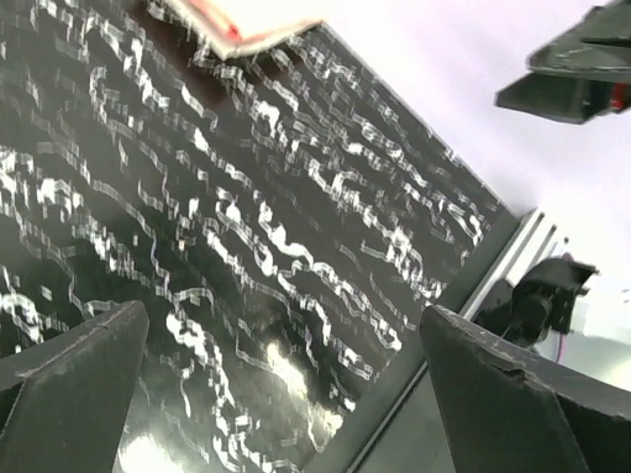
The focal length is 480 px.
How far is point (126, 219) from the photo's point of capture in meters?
0.51

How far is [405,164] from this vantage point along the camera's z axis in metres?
0.77

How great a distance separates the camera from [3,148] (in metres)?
0.48

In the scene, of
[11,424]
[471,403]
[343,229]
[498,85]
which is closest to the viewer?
[11,424]

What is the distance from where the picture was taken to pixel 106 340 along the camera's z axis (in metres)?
0.11

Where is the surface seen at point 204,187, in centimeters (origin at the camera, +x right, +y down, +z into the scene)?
(-13.3, -5.9, 57.3)

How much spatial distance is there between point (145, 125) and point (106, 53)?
0.390ft

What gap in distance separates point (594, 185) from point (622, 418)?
848 millimetres

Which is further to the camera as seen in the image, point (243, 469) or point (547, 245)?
point (547, 245)

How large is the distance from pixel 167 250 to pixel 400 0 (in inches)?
23.19

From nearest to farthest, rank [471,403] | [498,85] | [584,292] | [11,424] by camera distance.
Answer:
[11,424], [471,403], [584,292], [498,85]

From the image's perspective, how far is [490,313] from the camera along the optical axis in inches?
25.33

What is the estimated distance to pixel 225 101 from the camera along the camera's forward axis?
66.0 centimetres

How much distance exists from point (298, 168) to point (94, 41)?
0.31m

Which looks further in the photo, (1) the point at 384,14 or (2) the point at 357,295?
(1) the point at 384,14

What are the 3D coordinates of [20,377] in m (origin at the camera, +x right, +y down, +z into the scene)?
(-0.053, 0.025, 0.082)

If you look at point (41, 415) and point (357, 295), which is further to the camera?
point (357, 295)

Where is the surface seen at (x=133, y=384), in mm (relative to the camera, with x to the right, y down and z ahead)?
(-53, 43, 135)

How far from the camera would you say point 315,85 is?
2.511 feet

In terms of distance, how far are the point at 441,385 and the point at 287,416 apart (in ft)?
1.24

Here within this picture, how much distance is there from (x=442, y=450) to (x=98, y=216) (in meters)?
0.46

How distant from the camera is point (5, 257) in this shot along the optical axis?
0.43 m

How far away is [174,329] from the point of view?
0.47 metres
